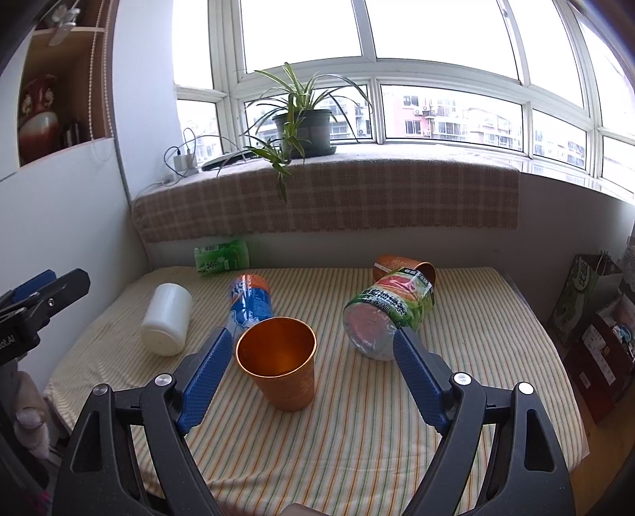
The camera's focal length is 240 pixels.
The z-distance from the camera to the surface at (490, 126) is 85.5 cm.
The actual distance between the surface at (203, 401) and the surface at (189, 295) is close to 33.1 cm.
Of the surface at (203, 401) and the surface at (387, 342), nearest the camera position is the surface at (203, 401).
